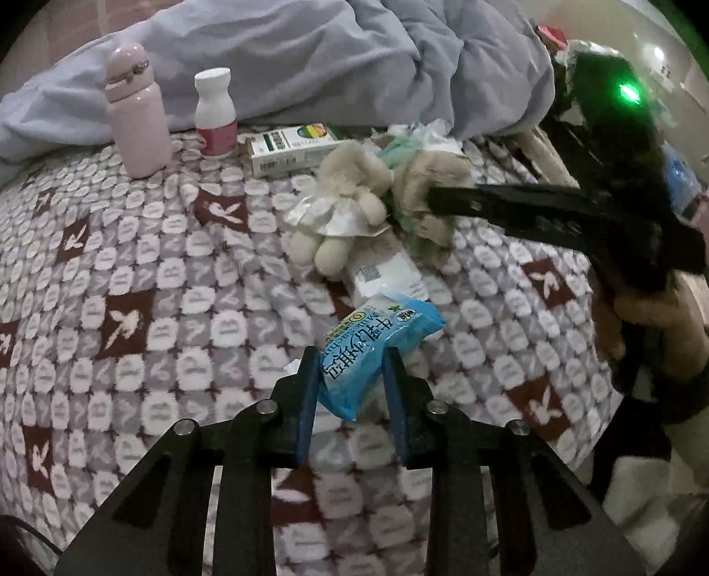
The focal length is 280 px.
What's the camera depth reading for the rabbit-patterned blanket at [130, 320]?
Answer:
~151 mm.
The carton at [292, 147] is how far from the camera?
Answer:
~252 mm.
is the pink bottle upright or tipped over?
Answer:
upright
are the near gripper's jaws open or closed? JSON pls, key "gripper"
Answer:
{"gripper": "open"}
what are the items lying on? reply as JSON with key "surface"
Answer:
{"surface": "patterned blanket"}
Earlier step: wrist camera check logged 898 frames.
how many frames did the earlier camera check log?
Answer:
The earlier camera check logged 898 frames.
